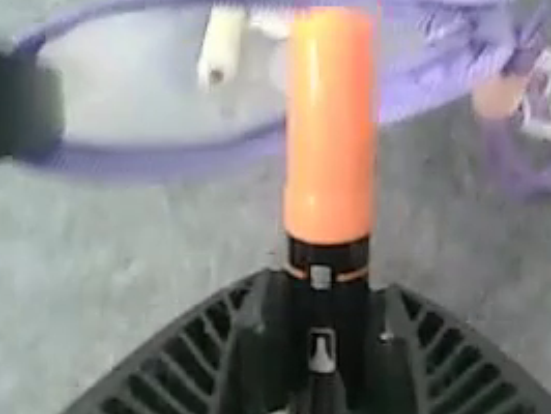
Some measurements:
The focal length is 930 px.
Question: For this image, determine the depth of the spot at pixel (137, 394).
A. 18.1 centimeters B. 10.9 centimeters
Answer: B

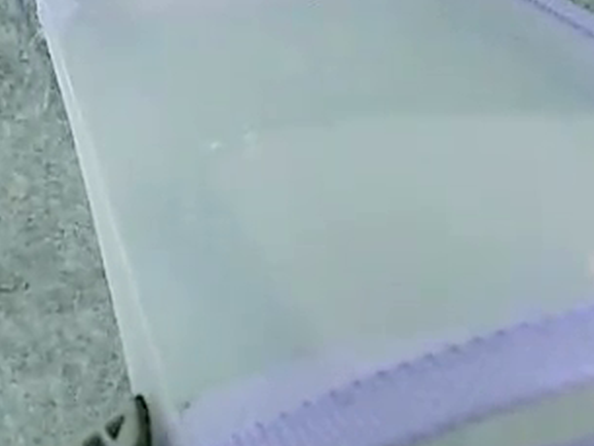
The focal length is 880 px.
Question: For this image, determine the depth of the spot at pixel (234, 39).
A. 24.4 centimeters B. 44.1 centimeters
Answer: A

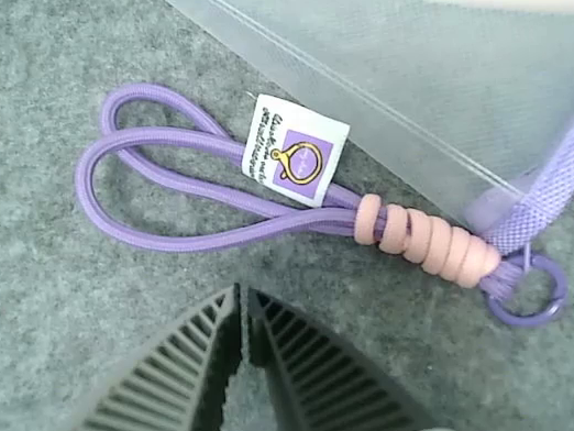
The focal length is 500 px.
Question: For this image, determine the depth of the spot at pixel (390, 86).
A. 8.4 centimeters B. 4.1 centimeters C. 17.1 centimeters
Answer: C

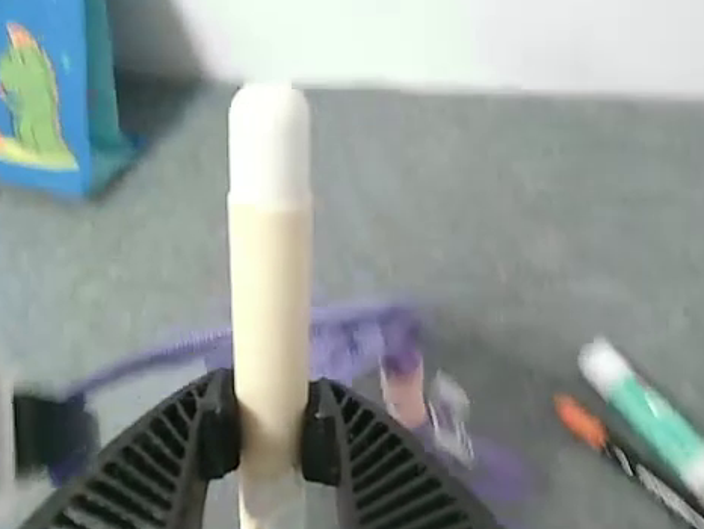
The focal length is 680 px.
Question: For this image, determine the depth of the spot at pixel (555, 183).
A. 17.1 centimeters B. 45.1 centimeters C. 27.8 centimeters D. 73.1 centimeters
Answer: B

